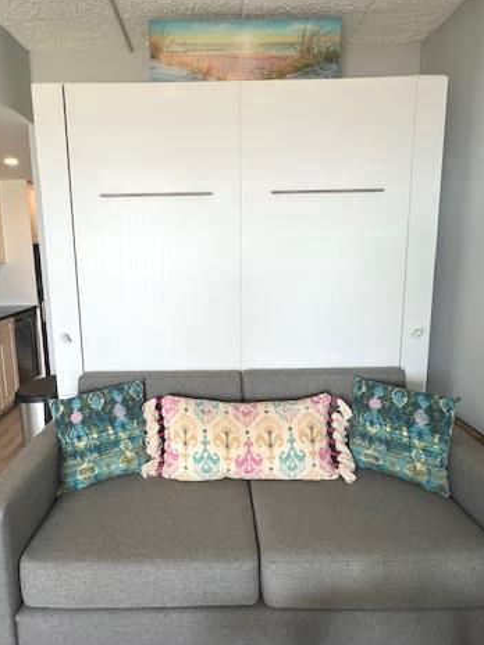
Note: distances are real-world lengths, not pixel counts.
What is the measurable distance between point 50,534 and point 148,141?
67.4 inches

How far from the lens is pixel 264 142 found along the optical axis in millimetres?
1762

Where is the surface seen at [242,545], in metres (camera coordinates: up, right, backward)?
(-0.76, -0.01, -1.31)

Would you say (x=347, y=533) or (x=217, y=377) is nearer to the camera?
(x=347, y=533)

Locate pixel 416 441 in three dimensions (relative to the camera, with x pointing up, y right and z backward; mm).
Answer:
(-498, 729, -1678)

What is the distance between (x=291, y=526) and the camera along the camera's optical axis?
55.0 inches

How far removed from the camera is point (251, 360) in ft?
6.47

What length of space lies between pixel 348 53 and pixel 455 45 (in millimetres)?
546

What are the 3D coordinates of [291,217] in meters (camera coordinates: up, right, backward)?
(0.53, 0.24, -1.85)

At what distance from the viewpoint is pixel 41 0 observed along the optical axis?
1.60 meters

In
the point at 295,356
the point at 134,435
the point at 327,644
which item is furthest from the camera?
the point at 295,356

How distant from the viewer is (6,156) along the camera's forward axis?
2788 mm

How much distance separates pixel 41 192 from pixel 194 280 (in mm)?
882

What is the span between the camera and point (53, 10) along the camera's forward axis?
65.8 inches

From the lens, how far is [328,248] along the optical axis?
190 cm

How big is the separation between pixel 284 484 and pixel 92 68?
2.45m

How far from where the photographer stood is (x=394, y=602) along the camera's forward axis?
133 centimetres

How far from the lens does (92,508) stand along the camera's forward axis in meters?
1.45

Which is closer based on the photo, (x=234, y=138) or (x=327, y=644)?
(x=327, y=644)

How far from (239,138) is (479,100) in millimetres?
1132

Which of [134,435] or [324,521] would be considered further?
[134,435]

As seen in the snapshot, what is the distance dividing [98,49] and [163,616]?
8.97 ft

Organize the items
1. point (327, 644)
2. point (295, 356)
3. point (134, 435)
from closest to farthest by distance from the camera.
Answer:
point (327, 644) → point (134, 435) → point (295, 356)
